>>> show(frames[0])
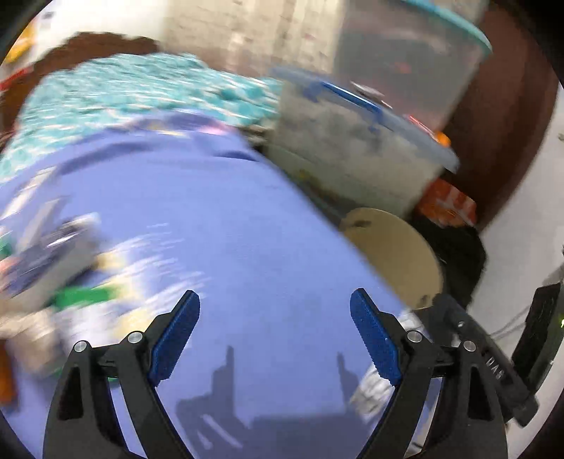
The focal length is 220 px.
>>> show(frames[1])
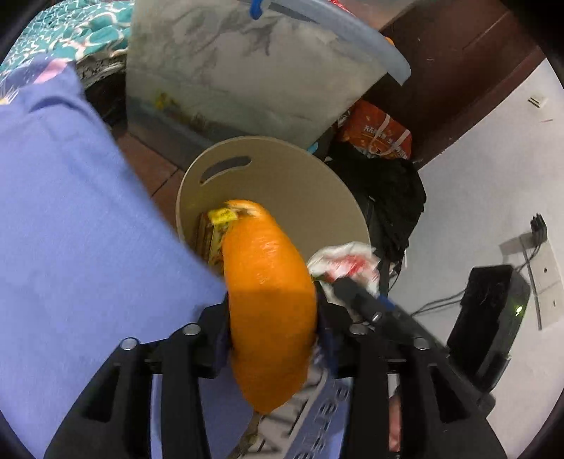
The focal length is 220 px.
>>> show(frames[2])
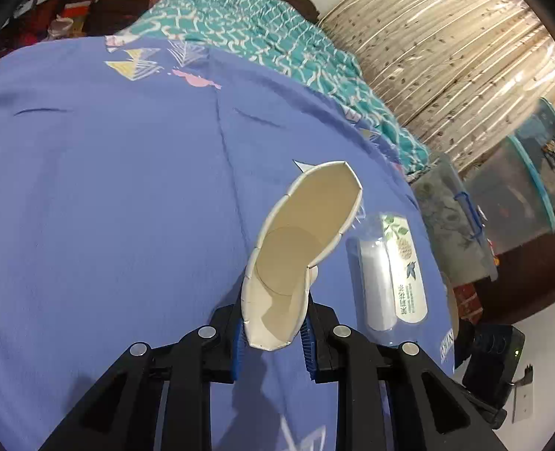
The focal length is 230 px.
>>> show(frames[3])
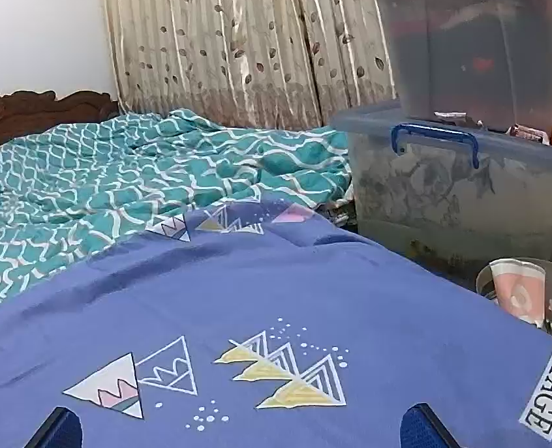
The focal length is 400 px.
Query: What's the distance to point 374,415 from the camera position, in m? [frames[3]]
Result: 0.298
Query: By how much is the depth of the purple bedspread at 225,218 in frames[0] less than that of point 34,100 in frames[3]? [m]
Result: 1.767
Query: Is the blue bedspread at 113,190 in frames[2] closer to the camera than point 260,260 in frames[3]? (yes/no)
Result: Yes.
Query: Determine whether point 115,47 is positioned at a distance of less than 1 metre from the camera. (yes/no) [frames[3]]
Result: No.
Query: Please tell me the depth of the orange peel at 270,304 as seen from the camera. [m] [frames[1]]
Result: 0.090
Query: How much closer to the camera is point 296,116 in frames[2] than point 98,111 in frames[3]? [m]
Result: 1.964
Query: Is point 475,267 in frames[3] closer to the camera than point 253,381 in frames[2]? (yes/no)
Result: No.
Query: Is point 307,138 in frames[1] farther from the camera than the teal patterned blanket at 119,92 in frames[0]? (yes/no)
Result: No.
